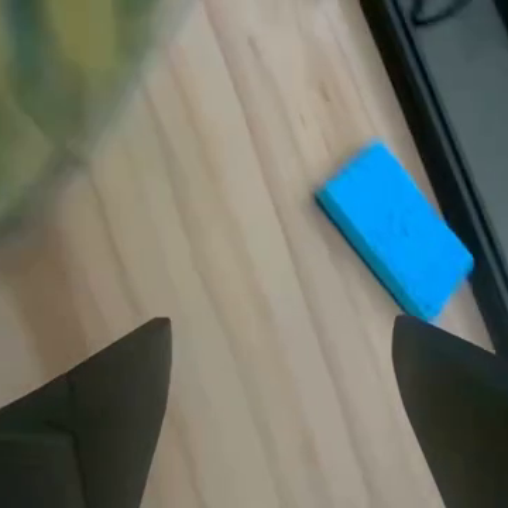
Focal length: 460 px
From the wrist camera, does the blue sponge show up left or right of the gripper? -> Confirmed: right.
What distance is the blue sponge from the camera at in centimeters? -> The blue sponge sits about 27.7 centimetres away.
